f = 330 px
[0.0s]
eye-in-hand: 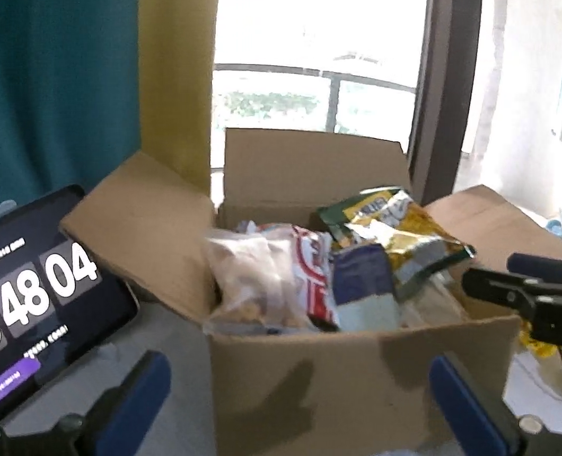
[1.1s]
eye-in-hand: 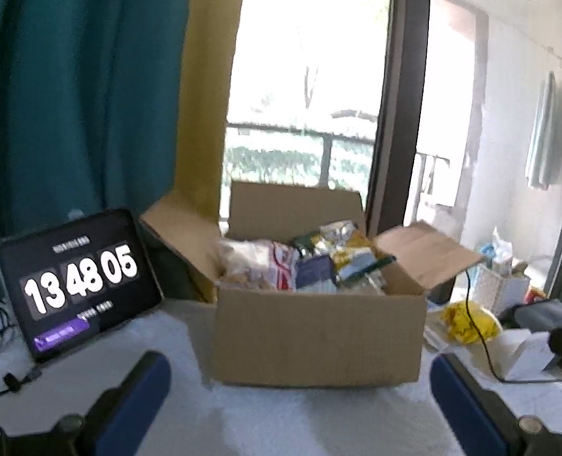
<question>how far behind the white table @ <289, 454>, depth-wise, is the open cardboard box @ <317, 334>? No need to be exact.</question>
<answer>Around 0.08 m deeper.</answer>
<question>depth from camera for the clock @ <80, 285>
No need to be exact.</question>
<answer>Estimated at 0.40 m.</answer>
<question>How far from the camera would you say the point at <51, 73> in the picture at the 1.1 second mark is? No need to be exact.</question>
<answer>About 0.35 m from the camera.</answer>
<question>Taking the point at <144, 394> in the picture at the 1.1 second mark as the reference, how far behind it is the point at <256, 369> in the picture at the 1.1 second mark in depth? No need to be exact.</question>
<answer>Approximately 0.25 m.</answer>
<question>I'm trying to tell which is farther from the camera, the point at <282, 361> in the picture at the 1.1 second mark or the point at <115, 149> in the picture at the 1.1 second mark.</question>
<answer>The point at <115, 149> in the picture at the 1.1 second mark.</answer>
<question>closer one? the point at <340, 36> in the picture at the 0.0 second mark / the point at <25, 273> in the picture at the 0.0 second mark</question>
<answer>Pretty sure it's the point at <25, 273> in the picture at the 0.0 second mark.</answer>
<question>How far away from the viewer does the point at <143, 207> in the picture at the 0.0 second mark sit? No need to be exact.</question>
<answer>The point at <143, 207> in the picture at the 0.0 second mark sits about 0.24 m away.</answer>
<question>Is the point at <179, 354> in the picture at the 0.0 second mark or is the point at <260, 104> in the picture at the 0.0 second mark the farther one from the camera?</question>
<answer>I'd go with the point at <260, 104> in the picture at the 0.0 second mark.</answer>
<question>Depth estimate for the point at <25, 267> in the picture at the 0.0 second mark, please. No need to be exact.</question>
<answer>Close to 0.26 m.</answer>
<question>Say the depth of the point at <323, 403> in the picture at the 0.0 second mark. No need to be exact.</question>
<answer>Approximately 0.19 m.</answer>
